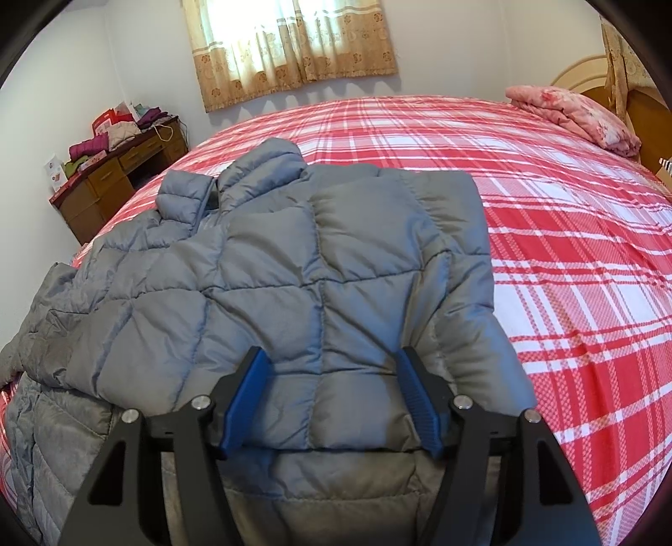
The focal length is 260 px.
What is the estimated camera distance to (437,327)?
10.7cm

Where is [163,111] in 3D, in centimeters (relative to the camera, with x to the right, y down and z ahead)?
(-148.1, -155.9, 154.4)

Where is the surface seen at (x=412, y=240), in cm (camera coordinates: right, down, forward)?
(4.6, -2.4, 13.3)

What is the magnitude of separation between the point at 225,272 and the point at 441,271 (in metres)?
0.124

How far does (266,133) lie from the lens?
59.8 cm

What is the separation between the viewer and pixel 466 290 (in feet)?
0.359

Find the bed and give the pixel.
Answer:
(566, 251)

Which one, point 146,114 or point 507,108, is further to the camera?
point 146,114

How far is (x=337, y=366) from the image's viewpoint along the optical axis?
112 millimetres

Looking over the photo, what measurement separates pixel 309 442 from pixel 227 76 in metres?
2.253

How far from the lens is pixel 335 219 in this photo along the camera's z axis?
151mm

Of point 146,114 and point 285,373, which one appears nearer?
point 285,373

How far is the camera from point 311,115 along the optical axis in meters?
0.693

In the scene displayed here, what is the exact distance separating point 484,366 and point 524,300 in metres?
0.079

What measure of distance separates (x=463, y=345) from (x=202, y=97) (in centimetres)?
234.5

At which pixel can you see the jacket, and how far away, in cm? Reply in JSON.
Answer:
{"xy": [293, 269], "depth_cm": 14.1}

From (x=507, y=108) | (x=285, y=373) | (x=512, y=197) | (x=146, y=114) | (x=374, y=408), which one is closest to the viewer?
(x=374, y=408)

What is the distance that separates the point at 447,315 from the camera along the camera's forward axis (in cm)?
10.7

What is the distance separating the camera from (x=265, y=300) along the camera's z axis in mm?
135
